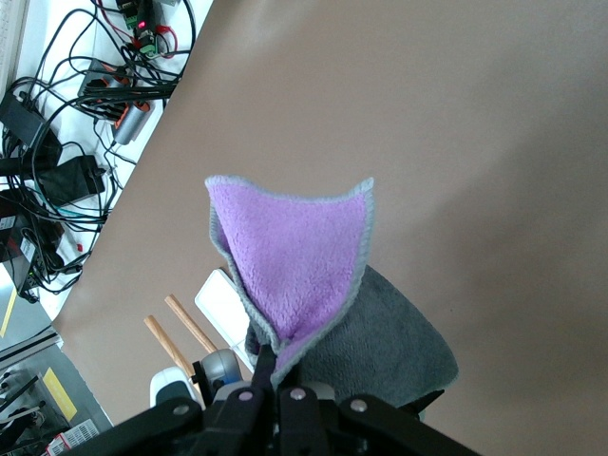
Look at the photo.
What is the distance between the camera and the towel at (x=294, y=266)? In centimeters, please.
15.2 cm.
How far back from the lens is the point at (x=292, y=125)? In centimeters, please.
50.0 cm.
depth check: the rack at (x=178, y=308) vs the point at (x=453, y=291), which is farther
The rack at (x=178, y=308).
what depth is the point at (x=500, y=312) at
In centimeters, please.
42.2 cm.
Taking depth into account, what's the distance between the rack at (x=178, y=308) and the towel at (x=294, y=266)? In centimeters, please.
49.2 cm.
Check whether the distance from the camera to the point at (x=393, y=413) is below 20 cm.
Yes.
